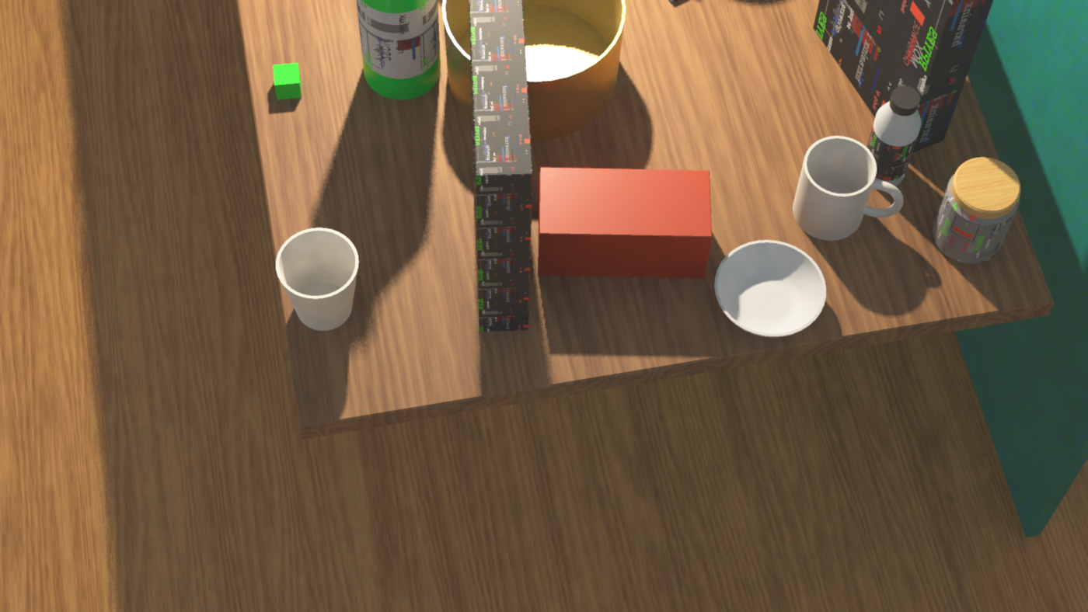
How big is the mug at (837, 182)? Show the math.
Actual size ≈ 10.4 cm
Opposite edges: (817, 140), (858, 227)
Size in pixels = √((858 - 817)² + (227 - 140)²) = 96 px
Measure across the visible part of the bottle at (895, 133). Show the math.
Actual size ≈ 4.8 cm
Opposite edges: (873, 127), (916, 140)
Size in pixels = √((916 - 873)² + (140 - 127)²) = 45 px
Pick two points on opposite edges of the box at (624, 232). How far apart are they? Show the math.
Actual size ≈ 11.5 cm
Opposite edges: (624, 277), (626, 169)
Size in pixels = √((626 - 624)² + (277 - 169)²) = 108 px
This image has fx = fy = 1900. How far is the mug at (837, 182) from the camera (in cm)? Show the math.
Depth = focal length × actual size / size in pixels = 1900 × 10.4 / 96 = 205.8 cm
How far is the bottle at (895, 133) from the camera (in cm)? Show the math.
Depth = focal length × actual size / size in pixels = 1900 × 4.8 / 45 = 202.7 cm
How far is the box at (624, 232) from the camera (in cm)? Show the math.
Depth = focal length × actual size / size in pixels = 1900 × 11.5 / 108 = 202.3 cm
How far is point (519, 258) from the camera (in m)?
1.880
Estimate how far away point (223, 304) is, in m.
2.800
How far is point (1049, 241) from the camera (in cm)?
238.5
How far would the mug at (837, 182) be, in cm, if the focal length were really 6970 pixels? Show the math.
Depth = focal length × actual size / size in pixels = 6970 × 10.4 / 96 = 755.1 cm
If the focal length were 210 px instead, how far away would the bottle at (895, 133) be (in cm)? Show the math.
Depth = focal length × actual size / size in pixels = 210 × 4.8 / 45 = 22.4 cm
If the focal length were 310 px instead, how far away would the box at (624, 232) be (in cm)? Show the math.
Depth = focal length × actual size / size in pixels = 310 × 11.5 / 108 = 33.0 cm
